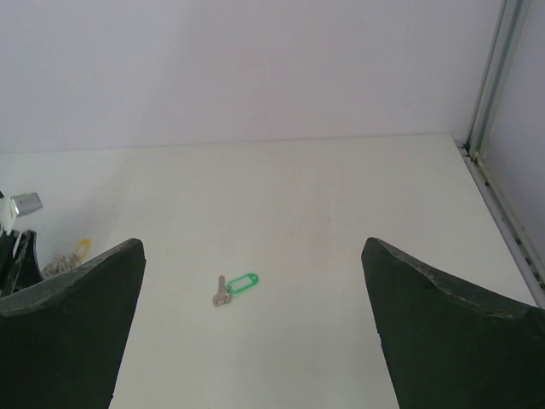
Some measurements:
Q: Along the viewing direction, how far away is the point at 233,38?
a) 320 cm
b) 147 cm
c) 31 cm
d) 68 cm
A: d
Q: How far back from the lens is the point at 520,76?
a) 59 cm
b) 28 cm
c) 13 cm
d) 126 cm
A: a
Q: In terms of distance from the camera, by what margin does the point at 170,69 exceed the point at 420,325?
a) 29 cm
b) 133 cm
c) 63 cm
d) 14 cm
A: c
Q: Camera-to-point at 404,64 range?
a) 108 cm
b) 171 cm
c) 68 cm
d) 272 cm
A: c
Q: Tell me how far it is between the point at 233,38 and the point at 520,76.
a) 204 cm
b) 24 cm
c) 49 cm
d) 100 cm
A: c
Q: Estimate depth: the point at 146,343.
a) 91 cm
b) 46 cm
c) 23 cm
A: b
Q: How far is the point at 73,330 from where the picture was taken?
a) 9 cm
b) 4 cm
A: a
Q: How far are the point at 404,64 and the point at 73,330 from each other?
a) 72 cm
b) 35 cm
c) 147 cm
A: a
